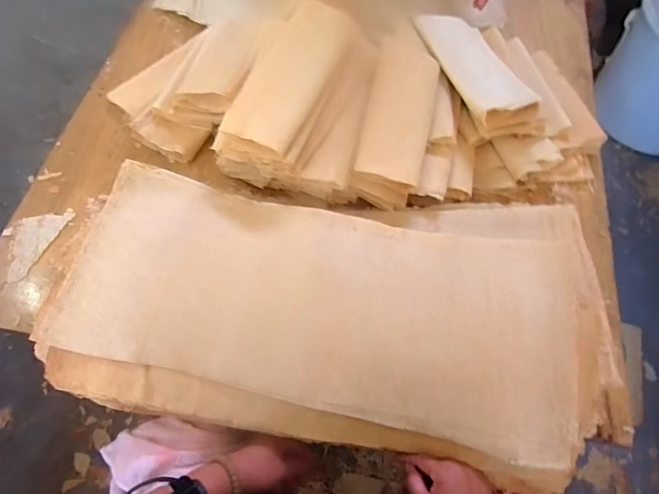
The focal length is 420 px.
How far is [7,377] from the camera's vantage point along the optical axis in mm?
1084

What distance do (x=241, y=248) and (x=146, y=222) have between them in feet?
0.46

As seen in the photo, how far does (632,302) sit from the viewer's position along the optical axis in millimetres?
1227

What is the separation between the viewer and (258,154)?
0.61 meters

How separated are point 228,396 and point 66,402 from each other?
2.374 ft

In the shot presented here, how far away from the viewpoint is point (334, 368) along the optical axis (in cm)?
53.6

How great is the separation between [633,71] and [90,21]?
6.557 ft

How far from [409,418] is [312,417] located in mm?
121

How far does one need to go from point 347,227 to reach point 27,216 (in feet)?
1.77

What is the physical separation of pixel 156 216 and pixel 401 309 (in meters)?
0.37

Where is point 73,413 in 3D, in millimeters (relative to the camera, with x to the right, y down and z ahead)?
(-614, 402, 1021)

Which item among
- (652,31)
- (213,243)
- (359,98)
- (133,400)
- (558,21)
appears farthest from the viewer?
(652,31)

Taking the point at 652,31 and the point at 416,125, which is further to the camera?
the point at 652,31

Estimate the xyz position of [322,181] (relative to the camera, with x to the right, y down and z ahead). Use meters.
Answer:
(-0.009, -0.098, 0.634)

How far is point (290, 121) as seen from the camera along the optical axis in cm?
61.6

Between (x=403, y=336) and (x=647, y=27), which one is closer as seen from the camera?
(x=403, y=336)

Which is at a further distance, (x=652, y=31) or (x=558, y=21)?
(x=652, y=31)

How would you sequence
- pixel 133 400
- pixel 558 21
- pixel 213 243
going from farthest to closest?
1. pixel 558 21
2. pixel 213 243
3. pixel 133 400

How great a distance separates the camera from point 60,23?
1.73 metres

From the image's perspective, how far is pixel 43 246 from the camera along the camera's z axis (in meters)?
0.70

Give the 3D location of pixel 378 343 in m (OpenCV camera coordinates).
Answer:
(0.065, 0.126, 0.547)

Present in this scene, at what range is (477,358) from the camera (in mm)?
535

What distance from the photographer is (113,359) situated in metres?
0.52
